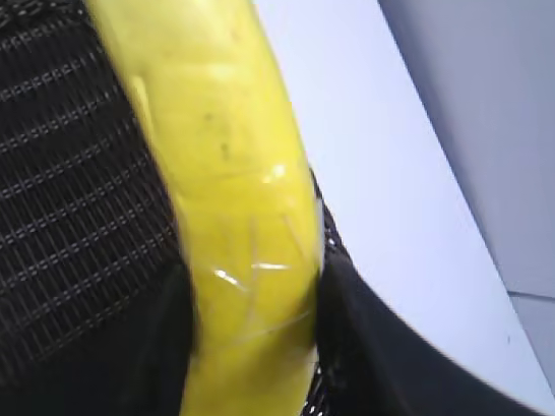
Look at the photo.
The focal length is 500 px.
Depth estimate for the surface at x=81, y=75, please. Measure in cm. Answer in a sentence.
Along the camera's viewing axis, the surface at x=81, y=75 is 23.7 centimetres out.

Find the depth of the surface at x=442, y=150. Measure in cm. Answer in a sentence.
The range from the camera to the surface at x=442, y=150 is 33.6 centimetres.

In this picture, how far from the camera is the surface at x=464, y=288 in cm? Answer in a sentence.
Seen from the camera, the surface at x=464, y=288 lies at a depth of 33.3 centimetres.

